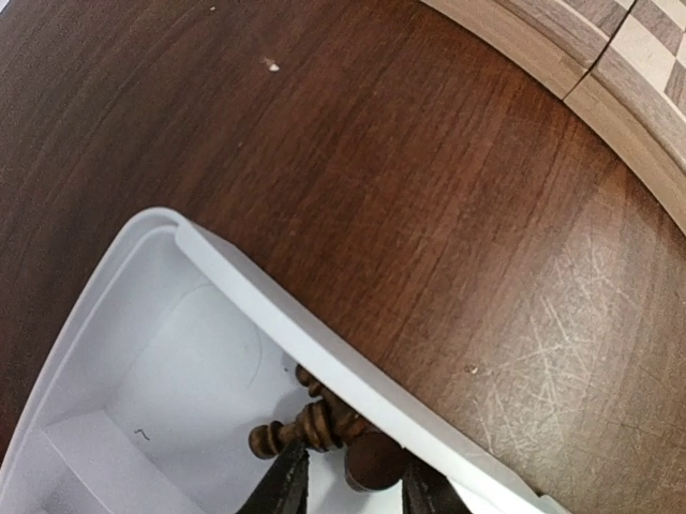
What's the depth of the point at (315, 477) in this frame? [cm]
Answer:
10.2
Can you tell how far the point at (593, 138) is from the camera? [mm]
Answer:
117
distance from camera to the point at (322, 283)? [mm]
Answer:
113
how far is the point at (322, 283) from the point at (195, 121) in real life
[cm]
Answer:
7.9
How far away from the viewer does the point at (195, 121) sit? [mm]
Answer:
121
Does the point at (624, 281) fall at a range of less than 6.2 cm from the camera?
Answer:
No.
